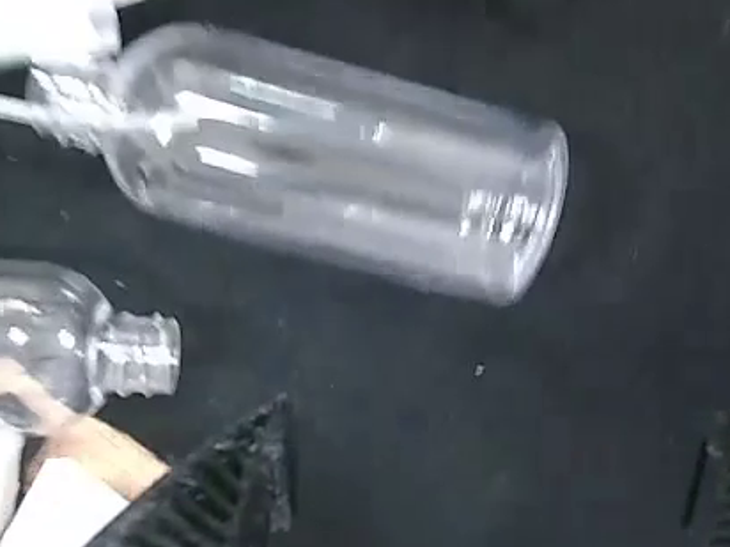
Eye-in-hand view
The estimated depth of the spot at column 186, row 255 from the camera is 0.204m.
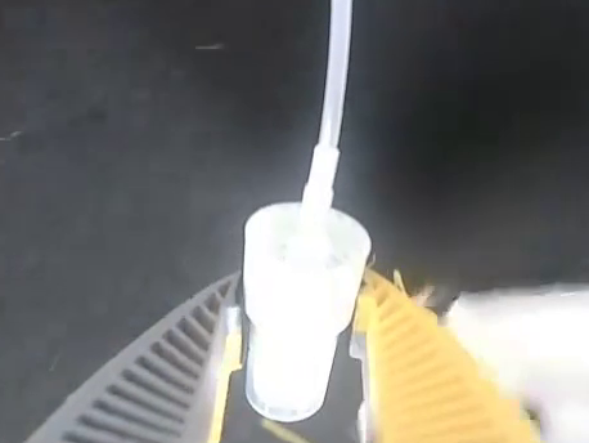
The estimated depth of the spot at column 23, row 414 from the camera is 0.219m.
